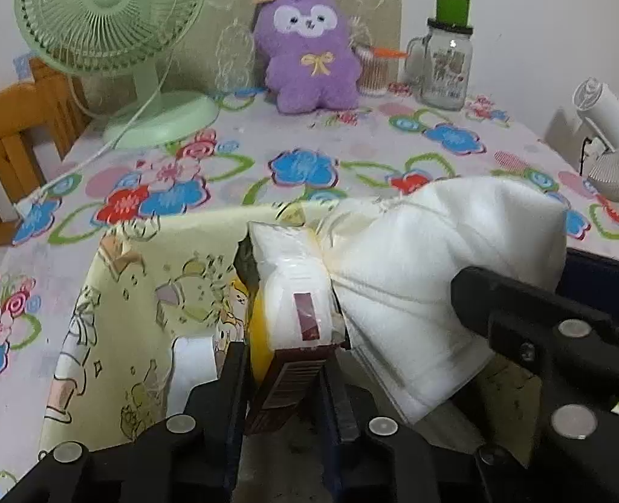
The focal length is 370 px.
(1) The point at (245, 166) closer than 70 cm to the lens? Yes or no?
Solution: Yes
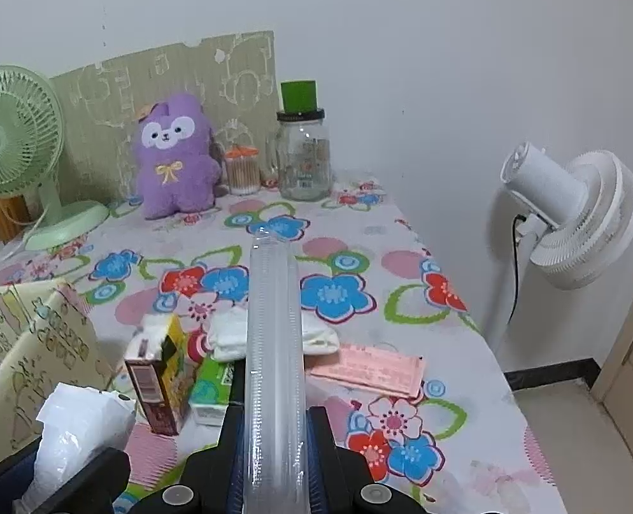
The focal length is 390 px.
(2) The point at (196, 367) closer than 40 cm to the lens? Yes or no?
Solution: Yes
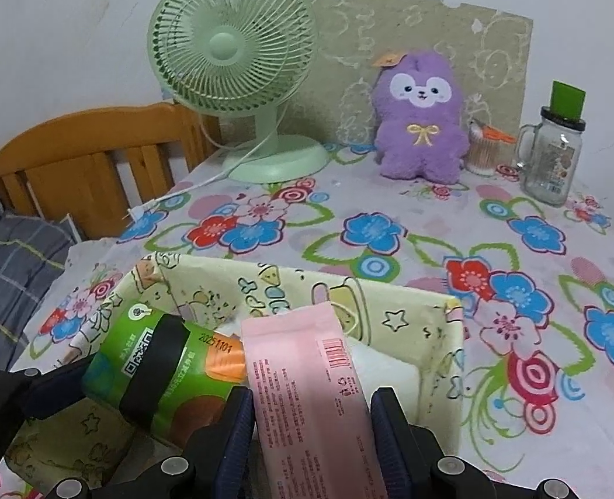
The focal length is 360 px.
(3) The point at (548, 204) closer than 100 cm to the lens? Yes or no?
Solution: Yes
